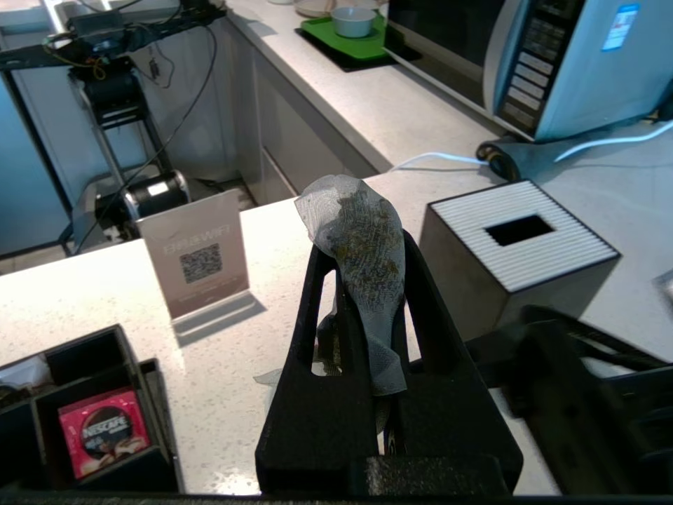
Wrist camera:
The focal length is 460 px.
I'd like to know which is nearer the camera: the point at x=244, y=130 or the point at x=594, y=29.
the point at x=594, y=29
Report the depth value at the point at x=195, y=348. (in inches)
roughly 20.1 inches
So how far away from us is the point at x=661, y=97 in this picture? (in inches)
roughly 33.8 inches
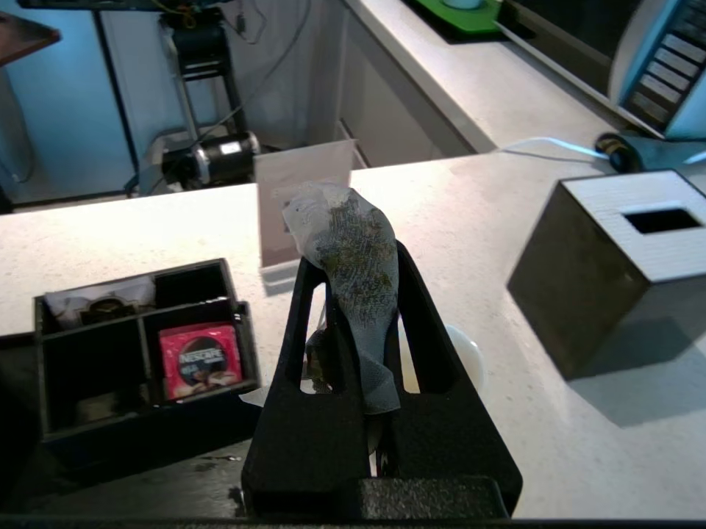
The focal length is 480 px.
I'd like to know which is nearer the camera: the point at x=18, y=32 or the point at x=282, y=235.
the point at x=282, y=235
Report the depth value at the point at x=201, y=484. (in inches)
roughly 15.1 inches
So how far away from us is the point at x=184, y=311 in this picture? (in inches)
roughly 16.1 inches
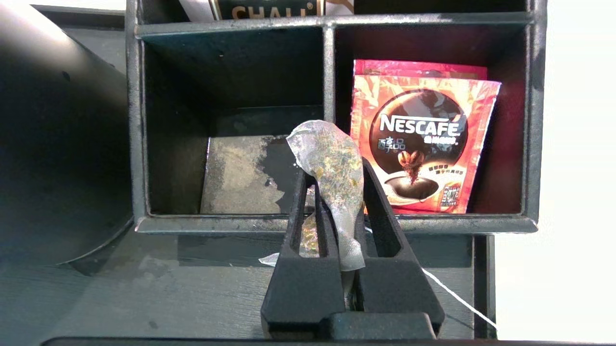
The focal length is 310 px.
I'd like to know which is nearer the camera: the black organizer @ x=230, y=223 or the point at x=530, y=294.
the black organizer @ x=230, y=223
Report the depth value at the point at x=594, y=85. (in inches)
roughly 7.8 inches
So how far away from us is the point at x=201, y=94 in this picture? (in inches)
roughly 6.9 inches
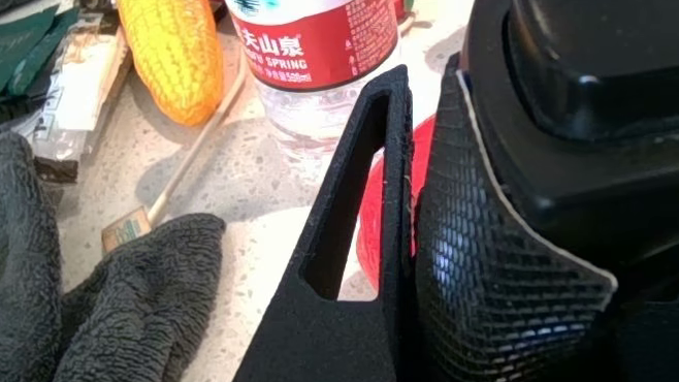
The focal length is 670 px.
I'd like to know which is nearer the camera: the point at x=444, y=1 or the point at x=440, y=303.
the point at x=440, y=303
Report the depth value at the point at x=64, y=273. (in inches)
roughly 11.9 inches
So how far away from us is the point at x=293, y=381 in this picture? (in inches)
roughly 3.1 inches
